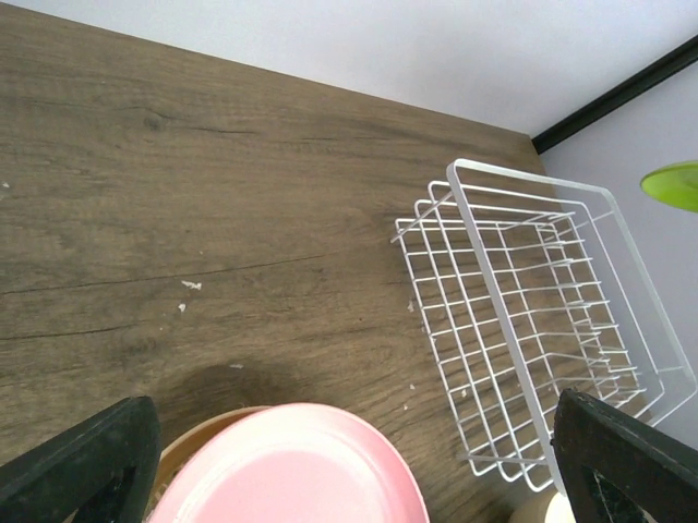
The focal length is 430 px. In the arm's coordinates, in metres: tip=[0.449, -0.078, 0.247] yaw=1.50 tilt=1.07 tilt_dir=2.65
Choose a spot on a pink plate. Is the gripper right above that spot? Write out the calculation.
Pink plate: pixel (289, 470)
Going straight down, the gripper lands at: (134, 468)
Offset right in the picture ≈ 0.091 m
Offset up in the picture ≈ 0.000 m
Picture right, in the arm's axes = (cos(yaw), sin(yaw)) = (cos(1.50), sin(1.50)) = (0.071, 0.997)
Picture up, in the arm's axes = (-sin(yaw), cos(yaw)) = (-0.997, 0.071)
Move = offset right × picture right + offset up × picture up = 0.091 × (0.071, 0.997) + 0.000 × (-0.997, 0.071) = (0.006, 0.091) m
Goal = tip + move = (0.449, -0.078) + (0.006, 0.091) = (0.455, 0.013) m
Distance to move = √(0.006² + 0.091²) = 0.091 m
Lined up (within 0.02 m)? 0.091 ≥ 0.02, so no
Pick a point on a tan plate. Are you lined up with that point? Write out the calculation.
Tan plate: pixel (191, 449)
Going straight down, the gripper lands at: (134, 468)
Offset right in the picture ≈ 0.024 m
Offset up in the picture ≈ 0.010 m
Picture right, in the arm's axes = (cos(yaw), sin(yaw)) = (cos(1.50), sin(1.50)) = (0.071, 0.997)
Picture up, in the arm's axes = (-sin(yaw), cos(yaw)) = (-0.997, 0.071)
Move = offset right × picture right + offset up × picture up = 0.024 × (0.071, 0.997) + 0.010 × (-0.997, 0.071) = (-0.008, 0.025) m
Goal = tip + move = (0.449, -0.078) + (-0.008, 0.025) = (0.441, -0.053) m
Distance to move = √((-0.008)² + 0.025²) = 0.026 m
Lined up (within 0.02 m)? 0.026 ≥ 0.02, so no
